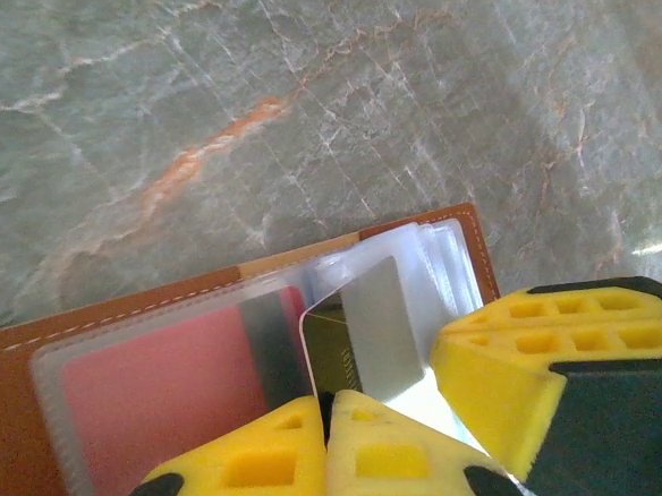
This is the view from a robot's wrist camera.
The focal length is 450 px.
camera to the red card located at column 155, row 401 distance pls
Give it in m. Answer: about 0.092 meters
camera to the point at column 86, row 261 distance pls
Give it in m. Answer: about 0.092 meters
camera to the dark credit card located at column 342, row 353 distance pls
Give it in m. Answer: about 0.111 meters
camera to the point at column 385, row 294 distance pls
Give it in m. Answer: about 0.129 meters
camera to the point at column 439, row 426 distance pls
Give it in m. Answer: about 0.137 meters
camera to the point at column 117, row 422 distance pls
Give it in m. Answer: about 0.088 meters
